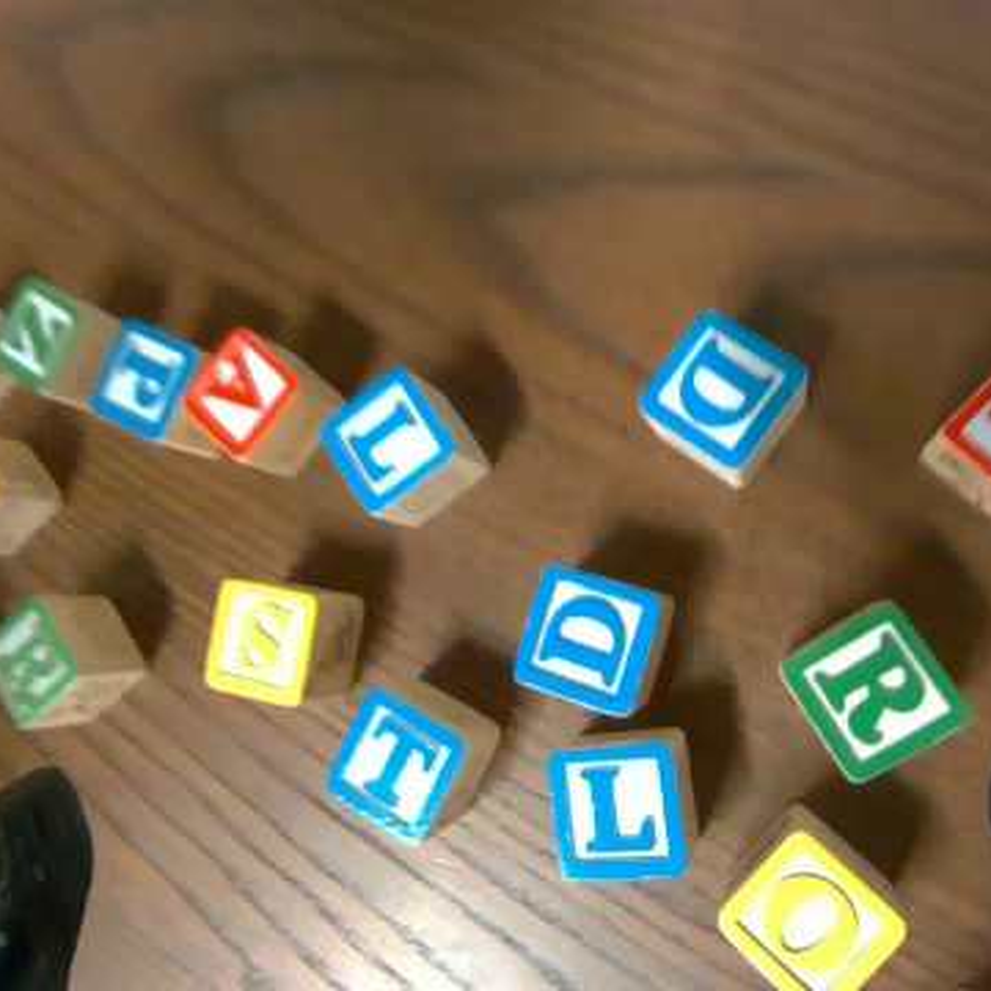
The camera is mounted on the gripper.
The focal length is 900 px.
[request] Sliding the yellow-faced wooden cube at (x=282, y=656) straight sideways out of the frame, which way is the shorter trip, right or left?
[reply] left
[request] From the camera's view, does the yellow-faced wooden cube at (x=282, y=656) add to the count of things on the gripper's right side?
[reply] no
